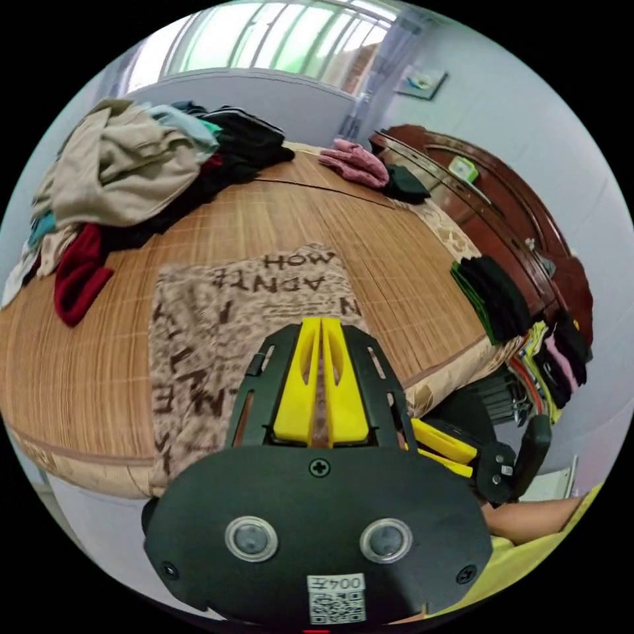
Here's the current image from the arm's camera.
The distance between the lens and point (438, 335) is 48.8 cm.
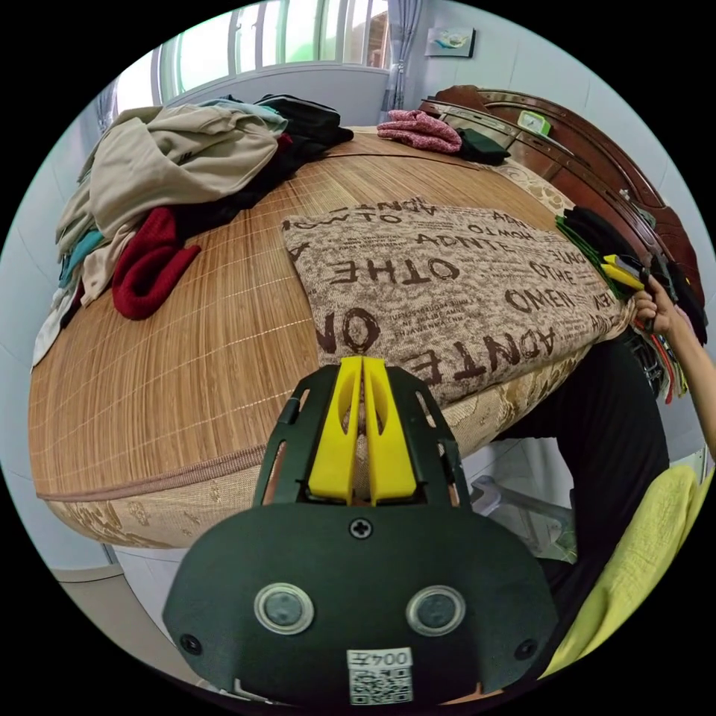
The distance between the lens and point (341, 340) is 21.2 cm.
